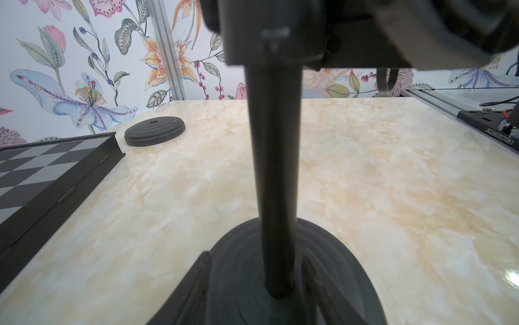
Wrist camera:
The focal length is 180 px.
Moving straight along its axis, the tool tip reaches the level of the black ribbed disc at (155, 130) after 263 mm.
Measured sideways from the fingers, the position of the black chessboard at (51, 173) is 222 mm to the left.
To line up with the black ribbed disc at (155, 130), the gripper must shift left.
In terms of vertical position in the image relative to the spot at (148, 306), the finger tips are further up.
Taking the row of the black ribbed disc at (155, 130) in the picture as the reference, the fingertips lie below it.
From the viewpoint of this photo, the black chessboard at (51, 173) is 196 mm away.
